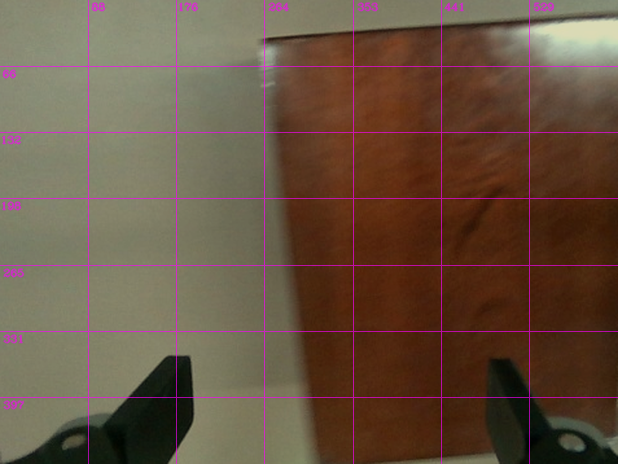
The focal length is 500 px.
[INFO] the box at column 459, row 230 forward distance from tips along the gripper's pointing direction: 0.206 m
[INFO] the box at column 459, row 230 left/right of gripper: right
